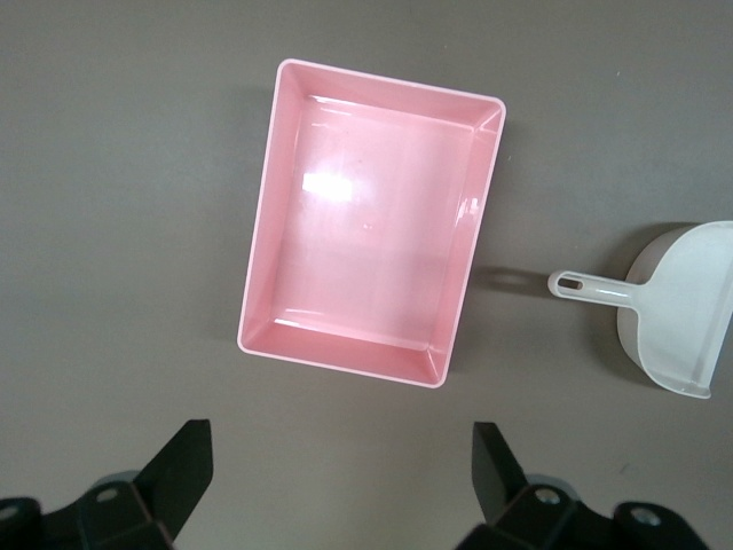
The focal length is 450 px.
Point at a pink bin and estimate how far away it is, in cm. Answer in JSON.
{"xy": [380, 163], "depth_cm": 56.4}
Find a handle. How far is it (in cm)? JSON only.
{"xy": [584, 289], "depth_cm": 51.1}
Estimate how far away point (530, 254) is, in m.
0.582
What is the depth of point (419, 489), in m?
0.634
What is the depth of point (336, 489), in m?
0.635
